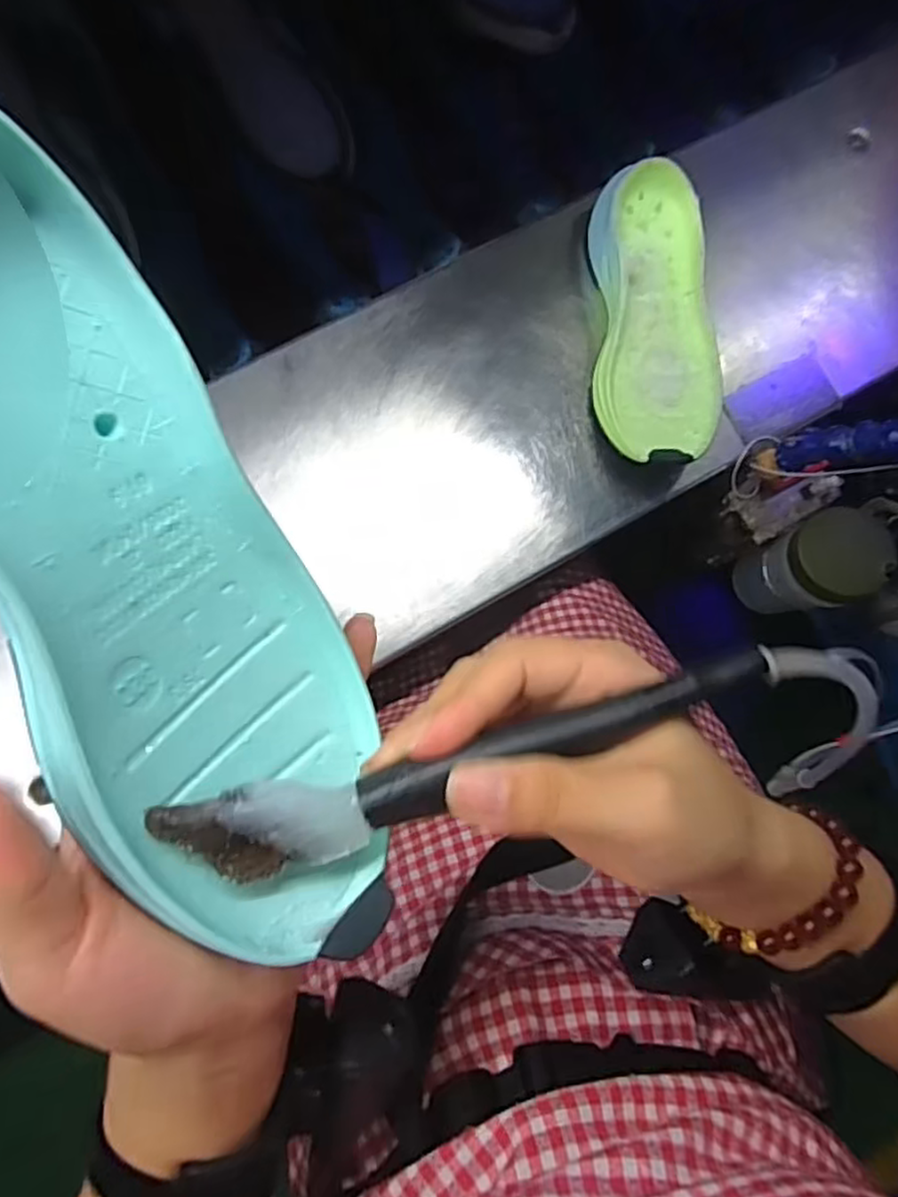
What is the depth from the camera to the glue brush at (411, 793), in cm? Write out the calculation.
Edges: (149, 833), (766, 672)
Actual span across the view ≈ 17.7 cm
Apparent span = √((766 − 149)² + (833 − 672)²) = 638 px
Focal length ≈ 700 px
Distance = focal length × actual span / apparent span = 700 × 17.7 / 638 = 19.4 cm
